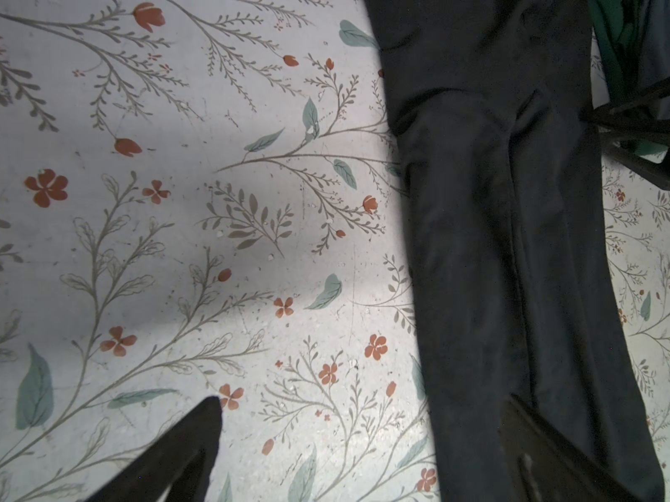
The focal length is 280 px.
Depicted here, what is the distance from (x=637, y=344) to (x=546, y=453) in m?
0.345

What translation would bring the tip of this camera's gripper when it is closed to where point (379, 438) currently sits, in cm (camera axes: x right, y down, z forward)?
(2.3, 6.8, 9.6)

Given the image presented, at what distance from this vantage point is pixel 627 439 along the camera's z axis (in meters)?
0.218

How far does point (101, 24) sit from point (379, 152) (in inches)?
6.84

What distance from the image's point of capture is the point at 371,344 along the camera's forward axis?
19.4cm

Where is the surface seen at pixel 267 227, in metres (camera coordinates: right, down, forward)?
(-0.041, -0.014, 0.182)

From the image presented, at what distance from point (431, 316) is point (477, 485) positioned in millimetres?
113

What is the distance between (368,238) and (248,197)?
83 mm

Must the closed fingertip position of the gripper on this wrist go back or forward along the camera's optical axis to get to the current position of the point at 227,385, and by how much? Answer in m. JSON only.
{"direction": "forward", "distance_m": 0.074}

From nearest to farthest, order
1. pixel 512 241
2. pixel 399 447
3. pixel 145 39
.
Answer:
pixel 145 39 < pixel 399 447 < pixel 512 241

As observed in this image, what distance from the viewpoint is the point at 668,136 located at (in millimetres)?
196

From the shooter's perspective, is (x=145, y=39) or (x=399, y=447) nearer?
(x=145, y=39)

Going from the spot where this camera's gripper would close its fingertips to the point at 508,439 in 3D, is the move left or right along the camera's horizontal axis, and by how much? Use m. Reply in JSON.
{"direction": "right", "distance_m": 0.048}

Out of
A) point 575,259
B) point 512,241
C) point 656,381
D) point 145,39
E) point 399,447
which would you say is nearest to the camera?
point 145,39

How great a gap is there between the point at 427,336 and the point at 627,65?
0.372 meters

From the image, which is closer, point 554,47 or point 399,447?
point 399,447

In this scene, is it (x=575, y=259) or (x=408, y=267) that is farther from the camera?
(x=575, y=259)

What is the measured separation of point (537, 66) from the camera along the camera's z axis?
245 mm

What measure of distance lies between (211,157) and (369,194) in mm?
104

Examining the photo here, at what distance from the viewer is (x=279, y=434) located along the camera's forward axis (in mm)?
173

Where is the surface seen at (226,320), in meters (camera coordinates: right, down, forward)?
(-0.062, 0.038, 0.171)

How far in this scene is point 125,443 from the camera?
0.154m

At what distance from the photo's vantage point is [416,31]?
0.215 m

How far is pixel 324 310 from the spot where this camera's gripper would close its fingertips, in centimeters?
9.5

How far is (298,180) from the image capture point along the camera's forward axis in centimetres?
19.0

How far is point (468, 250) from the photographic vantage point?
0.209 m

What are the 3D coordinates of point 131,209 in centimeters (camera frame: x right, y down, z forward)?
(-10.9, -2.1, 16.3)
